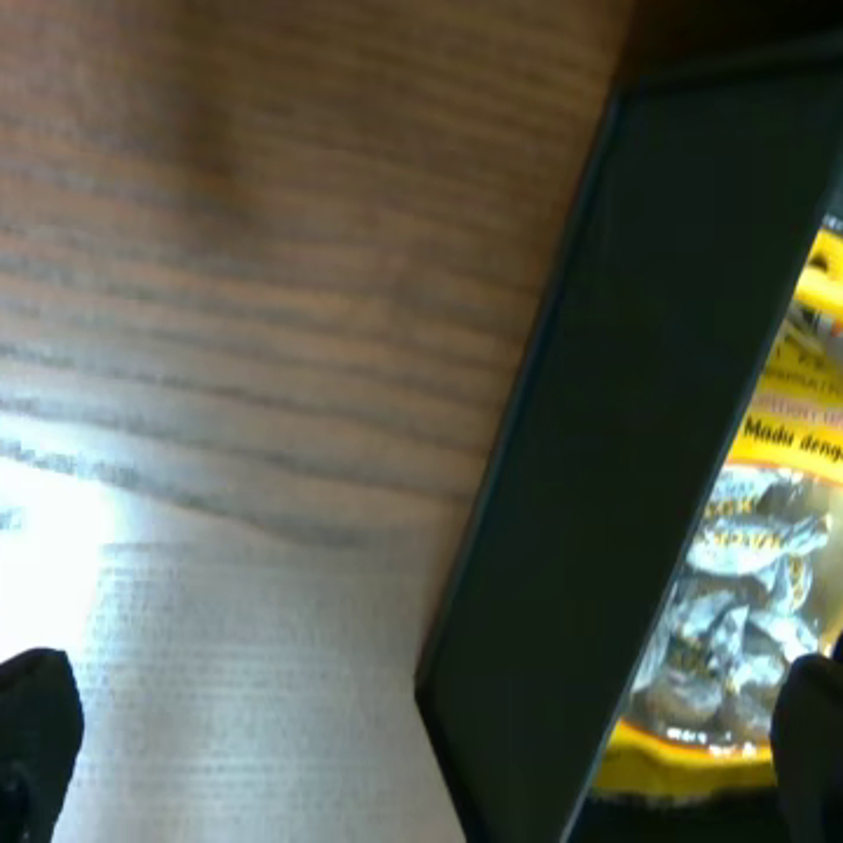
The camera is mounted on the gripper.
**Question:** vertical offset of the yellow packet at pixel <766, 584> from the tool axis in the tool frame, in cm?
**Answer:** Down 5.3 cm

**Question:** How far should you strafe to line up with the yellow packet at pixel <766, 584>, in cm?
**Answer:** Right 9.2 cm

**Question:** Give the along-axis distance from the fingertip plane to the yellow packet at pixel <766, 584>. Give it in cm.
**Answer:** About 8.9 cm

